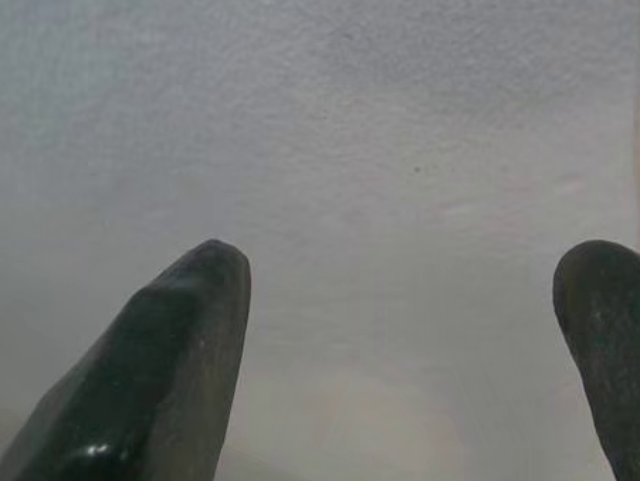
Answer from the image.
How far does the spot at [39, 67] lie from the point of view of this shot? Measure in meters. 0.229 meters, roughly.
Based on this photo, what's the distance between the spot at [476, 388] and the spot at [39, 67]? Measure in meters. Around 0.266 meters, point to point.
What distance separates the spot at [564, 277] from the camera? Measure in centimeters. About 9.9 centimeters.
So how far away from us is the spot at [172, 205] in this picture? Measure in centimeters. Roughly 26.7 centimeters.
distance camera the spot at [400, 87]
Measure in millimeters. 199 millimeters, roughly.
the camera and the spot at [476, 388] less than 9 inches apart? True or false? false
